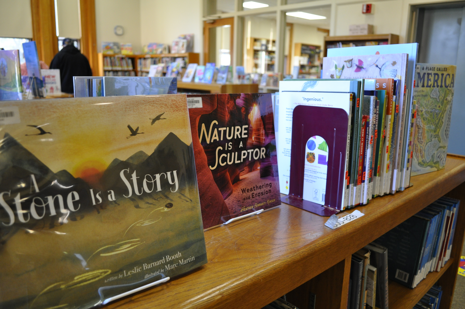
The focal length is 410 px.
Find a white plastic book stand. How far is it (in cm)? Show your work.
Position in the image: (135, 290)
Opposite edges: (102, 303), (169, 278)
Size in pixels = sqrt((169 - 102)**2 + (303 - 278)**2) = 72 px
Real size ~ 10.0 cm
Depth = focal length * real size / size in pixels = 410 * 10.0 / 72 = 56.9 cm
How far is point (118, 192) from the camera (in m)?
0.59
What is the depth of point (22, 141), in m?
0.52
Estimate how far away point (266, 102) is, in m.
0.85
